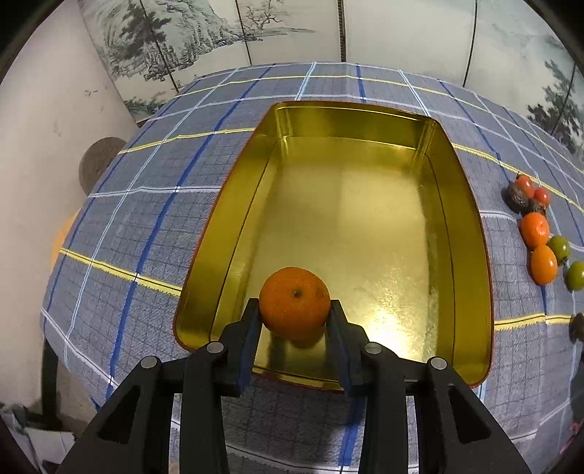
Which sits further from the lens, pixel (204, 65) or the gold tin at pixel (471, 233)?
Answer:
Pixel (204, 65).
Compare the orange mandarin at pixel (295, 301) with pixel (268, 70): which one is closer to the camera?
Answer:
The orange mandarin at pixel (295, 301).
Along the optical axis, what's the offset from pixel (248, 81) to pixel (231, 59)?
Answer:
Approx. 41.5 centimeters.
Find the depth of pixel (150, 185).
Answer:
Approx. 24.0 centimeters.
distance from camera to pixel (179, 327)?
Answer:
Approx. 10.7 centimeters.
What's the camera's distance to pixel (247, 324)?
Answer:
Approx. 9.3 centimeters.
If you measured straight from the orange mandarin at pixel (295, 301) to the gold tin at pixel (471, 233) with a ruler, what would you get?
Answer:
Approx. 13.1 centimeters.
